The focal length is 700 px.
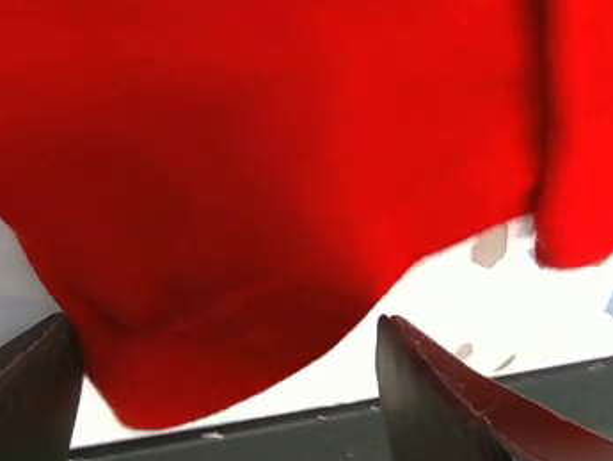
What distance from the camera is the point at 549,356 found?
8.95 inches

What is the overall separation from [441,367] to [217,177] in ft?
0.18

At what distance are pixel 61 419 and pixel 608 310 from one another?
17.1 centimetres

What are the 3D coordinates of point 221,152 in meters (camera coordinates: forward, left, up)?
(0.132, 0.016, 0.015)

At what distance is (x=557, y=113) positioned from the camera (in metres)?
0.15

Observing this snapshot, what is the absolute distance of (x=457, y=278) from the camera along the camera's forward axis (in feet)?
0.62

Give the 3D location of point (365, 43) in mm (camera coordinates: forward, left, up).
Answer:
(134, -11, 36)

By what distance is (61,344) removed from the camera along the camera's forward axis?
130mm

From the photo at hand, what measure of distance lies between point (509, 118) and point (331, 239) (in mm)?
48

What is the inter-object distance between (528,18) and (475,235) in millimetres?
53

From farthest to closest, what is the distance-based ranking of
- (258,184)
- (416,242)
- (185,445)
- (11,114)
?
(185,445)
(416,242)
(258,184)
(11,114)

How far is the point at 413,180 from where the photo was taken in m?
0.15

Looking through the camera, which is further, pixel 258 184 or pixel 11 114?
pixel 258 184

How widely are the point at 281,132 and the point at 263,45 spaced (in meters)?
0.02

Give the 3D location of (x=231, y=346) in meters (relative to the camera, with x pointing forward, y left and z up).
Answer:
(0.153, 0.017, -0.025)

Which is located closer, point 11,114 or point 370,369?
point 11,114

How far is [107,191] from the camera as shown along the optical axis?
0.13m

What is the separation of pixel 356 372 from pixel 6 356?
0.11m

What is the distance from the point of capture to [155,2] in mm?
114

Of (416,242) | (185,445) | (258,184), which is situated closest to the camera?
(258,184)

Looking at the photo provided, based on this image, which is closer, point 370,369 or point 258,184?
point 258,184

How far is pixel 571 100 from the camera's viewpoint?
151 mm

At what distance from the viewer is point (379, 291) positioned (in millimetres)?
162
